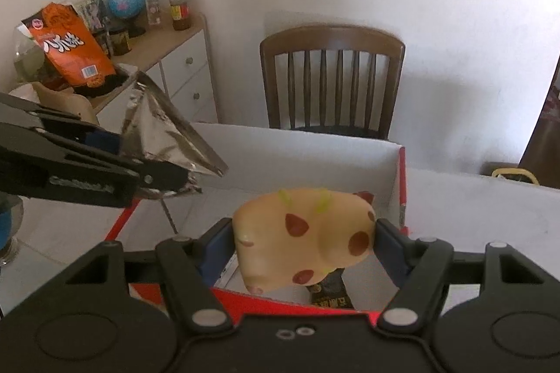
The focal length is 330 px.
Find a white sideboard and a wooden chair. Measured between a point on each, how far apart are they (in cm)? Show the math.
White sideboard: pixel (173, 68), depth ≈ 90.3 cm
Wooden chair: pixel (339, 38), depth ≈ 95.5 cm
Difference across the image ≈ 51.0 cm
Depth difference = 95.5 - 90.3 = 5.2 cm
Distance = sqrt(difference across the image^2 + depth difference^2) = sqrt(51.0^2 + 5.2^2) = 51.3 cm
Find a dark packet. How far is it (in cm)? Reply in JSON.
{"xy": [330, 295], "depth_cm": 30.0}
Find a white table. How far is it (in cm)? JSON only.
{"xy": [487, 213], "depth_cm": 41.2}
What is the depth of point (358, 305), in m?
0.321
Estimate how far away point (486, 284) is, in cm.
6.4
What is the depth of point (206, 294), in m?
0.065
